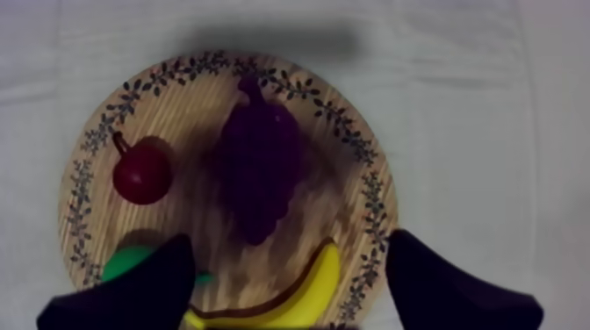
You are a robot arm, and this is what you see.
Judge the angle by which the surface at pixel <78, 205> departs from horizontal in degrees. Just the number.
7

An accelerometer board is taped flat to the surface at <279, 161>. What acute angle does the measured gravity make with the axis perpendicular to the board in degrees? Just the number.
5

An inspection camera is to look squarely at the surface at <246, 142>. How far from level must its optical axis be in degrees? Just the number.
73

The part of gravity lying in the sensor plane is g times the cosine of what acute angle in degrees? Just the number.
79

